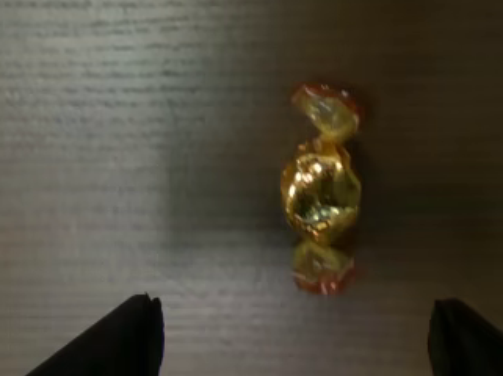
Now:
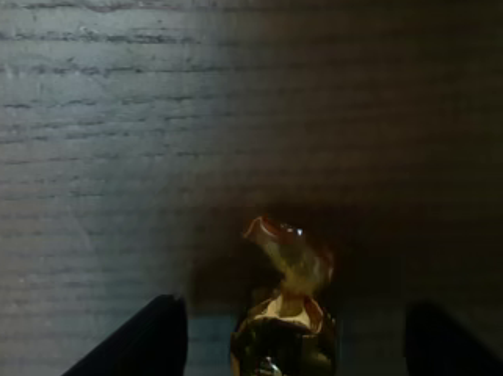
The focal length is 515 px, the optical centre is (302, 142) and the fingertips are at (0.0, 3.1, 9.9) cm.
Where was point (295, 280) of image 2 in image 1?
[330, 131]
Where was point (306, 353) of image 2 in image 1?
[337, 185]
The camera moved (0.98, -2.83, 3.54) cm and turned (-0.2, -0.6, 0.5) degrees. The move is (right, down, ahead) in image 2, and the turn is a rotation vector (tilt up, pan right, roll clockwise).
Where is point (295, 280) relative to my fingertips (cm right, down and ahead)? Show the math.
Same point in image 1: (330, 131)
Lens distortion: small
Without the rotation = (330, 131) rotated by (0.2, 0.6, -0.5) degrees = (335, 129)
Parallax in y = 129 - 280 = -151 px
Pixels from centre = 129 - 142 = -13 px
Depth = (focal length * move down - pixels from centre * move ahead) / parallax = (515 * (-2.83) - (-13) * 3.54) / (-151) = (-1457.45 - (-46.02)) / (-151) = -1411.43 / (-151) = 9.3 cm
Right of the camera = (x - centre x) * depth / focal length = (295 - 302) * 9.3 / 515 = -0.1 cm
Down from the camera = (y - centre y) * depth / focal length = (280 - 142) * 9.3 / 515 = 2.5 cm
From the fingertips = (right, down, depth) - fingertips = (-0.1, 2.5, 9.3) - (0.0, 3.1, 9.9) = (-0.1, -0.6, -0.6) cm
Between the fingers? yes
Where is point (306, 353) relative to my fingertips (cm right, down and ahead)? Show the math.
Same point in image 1: (337, 185)
Lens distortion: small
Without the rotation = (337, 185) rotated by (0.2, 0.6, -0.5) degrees = (343, 183)
Parallax in y = 183 - 353 = -170 px
Pixels from centre = 183 - 142 = 41 px
Depth = (focal length * move down - pixels from centre * move ahead) / parallax = (515 * (-2.83) - 41 * 3.54) / (-170) = (-1457.45 - 145.14) / (-170) = -1602.59 / (-170) = 9.4 cm
Right of the camera = (x - centre x) * depth / focal length = (306 - 302) * 9.4 / 515 = 0.1 cm
Down from the camera = (y - centre y) * depth / focal length = (353 - 142) * 9.4 / 515 = 3.9 cm
From the fingertips = (right, down, depth) - fingertips = (0.1, 3.9, 9.4) - (0.0, 3.1, 9.9) = (0.1, 0.8, -0.5) cm
Between the fingers? yes
